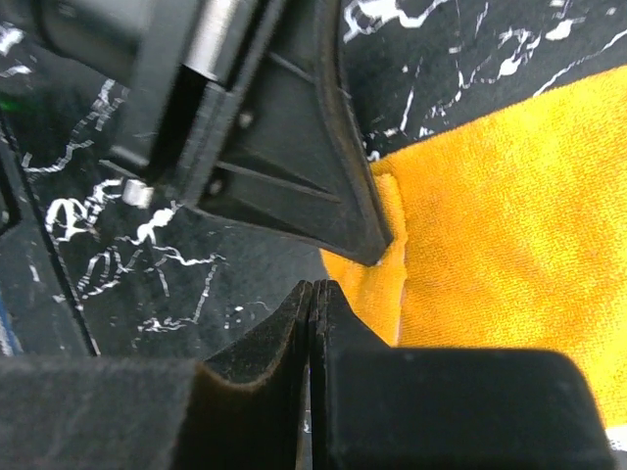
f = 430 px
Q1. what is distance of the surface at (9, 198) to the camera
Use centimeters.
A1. 30.3

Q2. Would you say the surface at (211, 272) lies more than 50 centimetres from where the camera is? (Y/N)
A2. N.

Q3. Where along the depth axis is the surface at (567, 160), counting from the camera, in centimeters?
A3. 14.8

